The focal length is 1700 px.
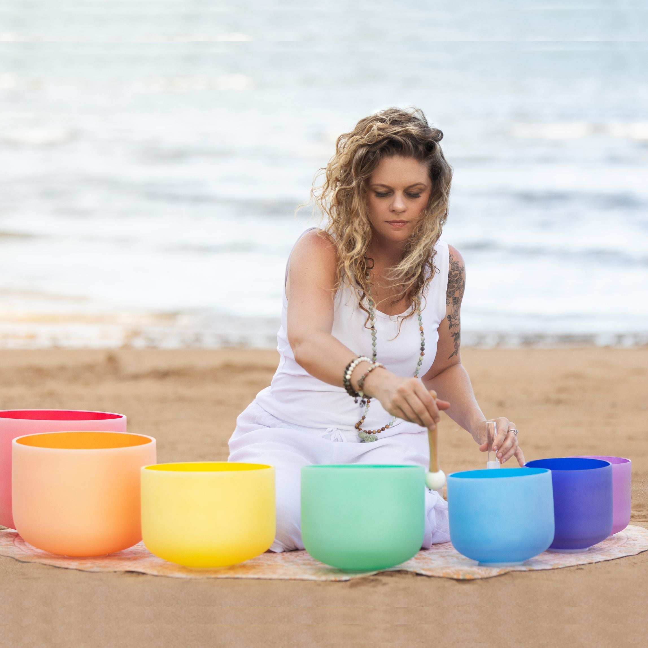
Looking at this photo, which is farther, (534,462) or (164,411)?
(164,411)

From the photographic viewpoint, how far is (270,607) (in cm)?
402

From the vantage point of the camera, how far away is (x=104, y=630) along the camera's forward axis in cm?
380

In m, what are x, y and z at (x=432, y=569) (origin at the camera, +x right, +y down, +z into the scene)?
(0.29, 0.66, 4.57)

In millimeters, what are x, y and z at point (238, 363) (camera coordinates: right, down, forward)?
(-714, 329, 14258)

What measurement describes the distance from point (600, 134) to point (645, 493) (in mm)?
32670

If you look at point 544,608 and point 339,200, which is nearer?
point 544,608

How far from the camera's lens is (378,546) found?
4.29 metres

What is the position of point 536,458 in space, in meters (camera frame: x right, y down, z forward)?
(1.05, 0.67, 8.45)

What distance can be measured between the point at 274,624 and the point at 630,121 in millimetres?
37900

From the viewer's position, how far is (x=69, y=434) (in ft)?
17.3

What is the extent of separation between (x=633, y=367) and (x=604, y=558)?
904cm

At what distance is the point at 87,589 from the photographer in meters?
4.20

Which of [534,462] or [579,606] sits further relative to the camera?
[534,462]

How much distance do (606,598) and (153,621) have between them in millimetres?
1133

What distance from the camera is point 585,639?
12.2ft

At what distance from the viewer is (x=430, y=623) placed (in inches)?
153

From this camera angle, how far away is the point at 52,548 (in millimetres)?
4680

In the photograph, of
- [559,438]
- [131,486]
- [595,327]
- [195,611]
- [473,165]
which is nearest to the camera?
[195,611]

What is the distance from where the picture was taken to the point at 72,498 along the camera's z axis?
453 centimetres

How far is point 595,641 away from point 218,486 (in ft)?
3.45

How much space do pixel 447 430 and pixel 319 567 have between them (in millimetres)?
5539

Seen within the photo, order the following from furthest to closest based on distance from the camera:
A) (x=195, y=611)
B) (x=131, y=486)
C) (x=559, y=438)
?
(x=559, y=438), (x=131, y=486), (x=195, y=611)
